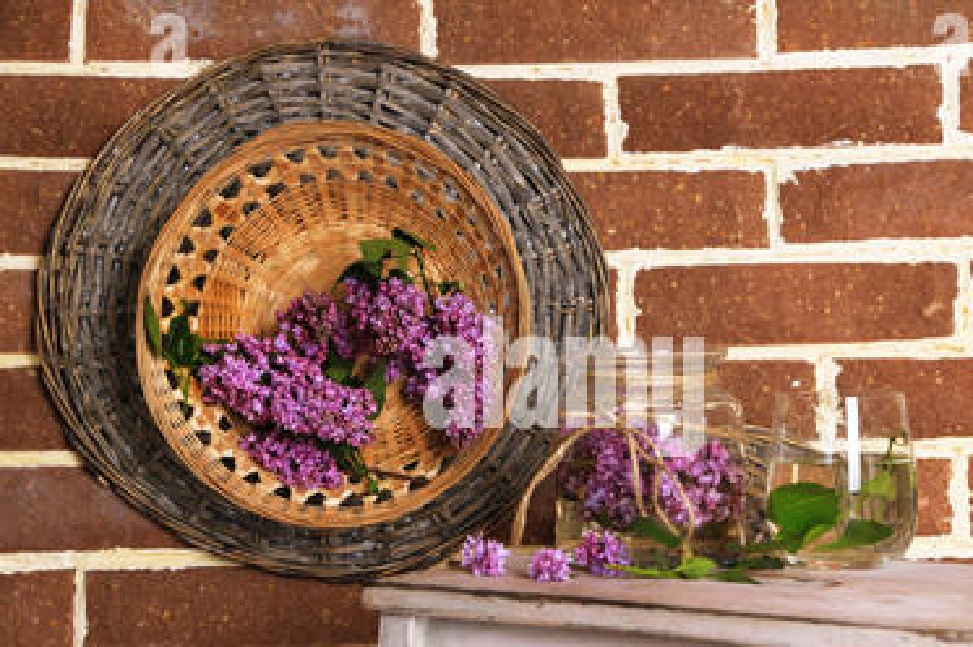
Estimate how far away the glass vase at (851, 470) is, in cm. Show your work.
Edge pixels: (844, 395), (844, 567)
Actual size: about 11.7 cm
Apparent size = 567 - 395 = 172 px
Focal length: about 1110 px
Distance = focal length * actual size / apparent size = 1110 * 11.7 / 172 = 75.5 cm
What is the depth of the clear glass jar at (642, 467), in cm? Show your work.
Edge pixels: (555, 474), (748, 474)
Actual size: about 13.4 cm
Apparent size = 748 - 555 = 193 px
Distance = focal length * actual size / apparent size = 1110 * 13.4 / 193 = 77.1 cm
